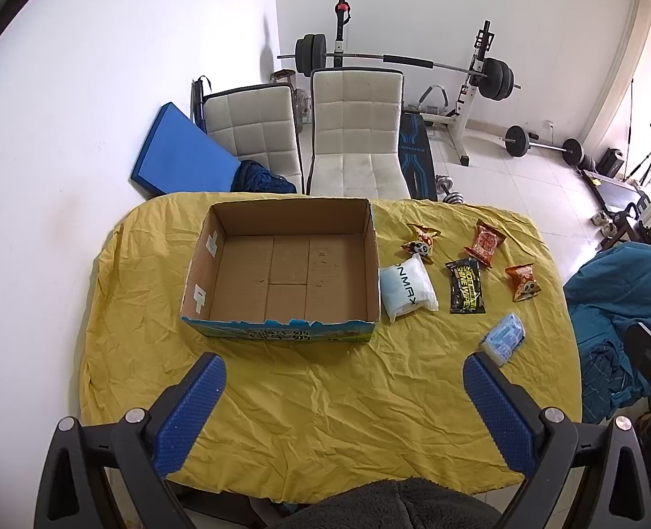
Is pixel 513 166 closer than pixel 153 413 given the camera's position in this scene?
No

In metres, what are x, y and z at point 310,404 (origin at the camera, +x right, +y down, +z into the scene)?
(-0.030, 0.248, 0.470)

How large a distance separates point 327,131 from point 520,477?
1402 millimetres

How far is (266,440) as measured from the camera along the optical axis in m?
0.435

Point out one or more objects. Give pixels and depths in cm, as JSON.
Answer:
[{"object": "white pouch", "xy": [408, 287], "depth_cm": 53.3}, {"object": "blue tissue pack", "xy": [505, 339], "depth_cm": 47.7}, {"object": "yellow cloth", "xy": [324, 396], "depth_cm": 47.6}, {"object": "red snack bag", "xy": [486, 243], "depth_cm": 60.9}, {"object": "black wipes pack", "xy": [467, 286], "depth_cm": 56.9}, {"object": "empty cardboard box", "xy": [286, 270], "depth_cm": 60.8}]

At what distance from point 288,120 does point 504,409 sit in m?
1.165

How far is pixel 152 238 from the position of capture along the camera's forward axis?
2.131 ft

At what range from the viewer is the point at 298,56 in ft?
4.906

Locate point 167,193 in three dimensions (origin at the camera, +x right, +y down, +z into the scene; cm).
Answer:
(-50.2, -22.4, 79.2)

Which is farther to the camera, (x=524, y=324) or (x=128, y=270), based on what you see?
(x=128, y=270)

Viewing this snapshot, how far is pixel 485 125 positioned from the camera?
2145mm

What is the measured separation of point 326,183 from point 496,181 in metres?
1.462

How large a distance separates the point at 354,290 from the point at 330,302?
0.055 meters

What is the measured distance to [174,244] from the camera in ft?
2.141

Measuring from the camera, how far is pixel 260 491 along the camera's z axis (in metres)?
0.390

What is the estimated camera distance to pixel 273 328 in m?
0.455

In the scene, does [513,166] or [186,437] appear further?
[513,166]

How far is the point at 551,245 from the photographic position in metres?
1.521
